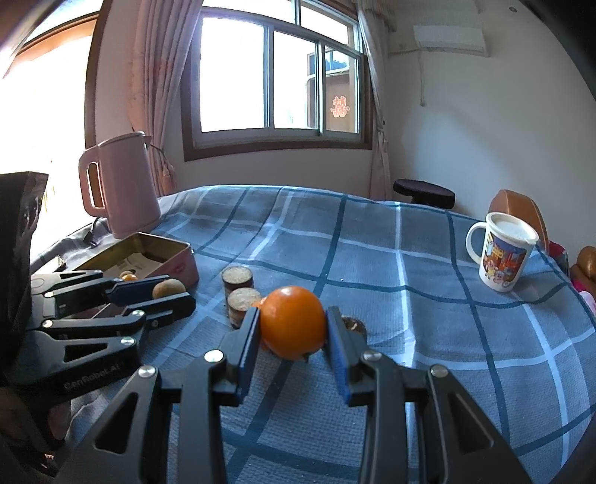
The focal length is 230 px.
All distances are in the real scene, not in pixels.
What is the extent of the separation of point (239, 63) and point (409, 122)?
185.6 cm

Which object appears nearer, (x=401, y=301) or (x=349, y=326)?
(x=349, y=326)

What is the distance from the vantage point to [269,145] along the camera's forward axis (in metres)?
1.396

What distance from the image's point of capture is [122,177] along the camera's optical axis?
0.368m

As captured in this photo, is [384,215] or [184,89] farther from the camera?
[184,89]

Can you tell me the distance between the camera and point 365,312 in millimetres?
227

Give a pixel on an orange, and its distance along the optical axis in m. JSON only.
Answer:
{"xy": [292, 322], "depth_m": 0.107}

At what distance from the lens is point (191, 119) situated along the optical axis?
999 mm

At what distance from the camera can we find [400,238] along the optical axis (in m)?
0.349

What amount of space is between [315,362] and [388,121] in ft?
8.998

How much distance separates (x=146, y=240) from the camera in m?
0.313

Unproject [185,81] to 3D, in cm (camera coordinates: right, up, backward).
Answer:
(-56.4, 93.2, -86.1)

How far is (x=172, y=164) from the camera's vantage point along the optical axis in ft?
3.386

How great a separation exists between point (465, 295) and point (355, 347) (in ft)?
0.853

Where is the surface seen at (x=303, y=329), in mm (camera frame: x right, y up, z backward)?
(6, -36, -106)

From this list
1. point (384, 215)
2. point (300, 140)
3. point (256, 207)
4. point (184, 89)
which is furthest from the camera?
point (300, 140)

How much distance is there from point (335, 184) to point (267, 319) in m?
2.033

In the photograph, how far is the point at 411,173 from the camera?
2.183m
